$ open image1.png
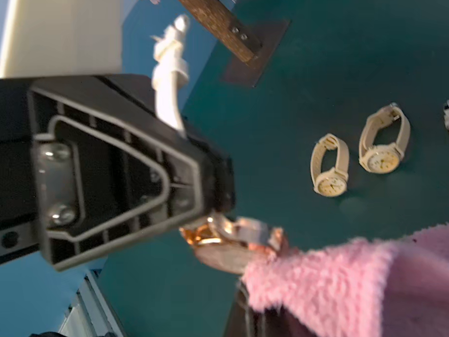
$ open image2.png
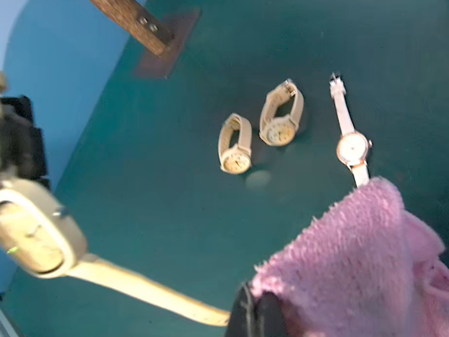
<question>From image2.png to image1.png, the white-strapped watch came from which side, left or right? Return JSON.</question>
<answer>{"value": "left"}</answer>
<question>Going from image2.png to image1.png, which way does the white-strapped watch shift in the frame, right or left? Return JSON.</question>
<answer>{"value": "right"}</answer>
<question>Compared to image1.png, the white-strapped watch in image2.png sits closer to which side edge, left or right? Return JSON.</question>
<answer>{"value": "left"}</answer>
